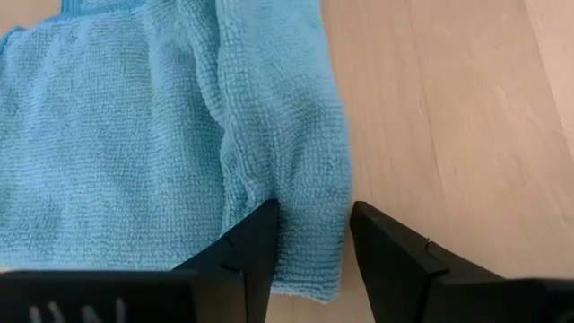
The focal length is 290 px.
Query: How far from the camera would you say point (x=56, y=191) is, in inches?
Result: Estimated at 4.9 inches.
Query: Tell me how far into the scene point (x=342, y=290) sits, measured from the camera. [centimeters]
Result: 10.5 centimeters, roughly.
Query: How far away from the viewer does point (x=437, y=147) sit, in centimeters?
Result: Point (x=437, y=147) sits about 10.7 centimeters away.
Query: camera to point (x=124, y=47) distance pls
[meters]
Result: 0.136 meters.
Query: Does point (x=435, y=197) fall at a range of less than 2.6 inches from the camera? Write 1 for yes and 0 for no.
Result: 0
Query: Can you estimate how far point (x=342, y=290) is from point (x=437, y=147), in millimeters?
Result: My estimate is 63 millimeters.
